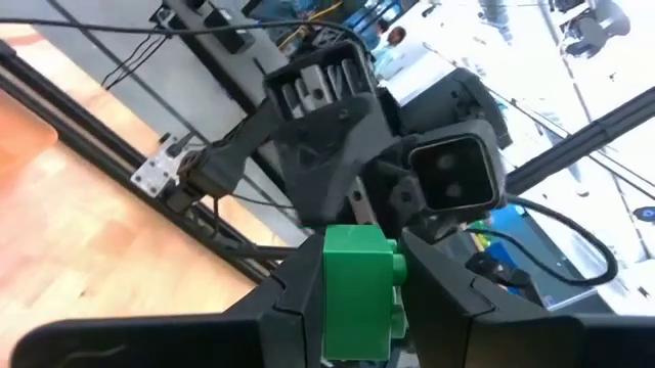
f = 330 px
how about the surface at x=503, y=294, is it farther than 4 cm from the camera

Yep.

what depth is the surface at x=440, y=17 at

Approximately 421.7 cm.

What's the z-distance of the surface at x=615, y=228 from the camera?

Approximately 352.0 cm.

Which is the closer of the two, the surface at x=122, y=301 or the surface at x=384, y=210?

The surface at x=384, y=210.

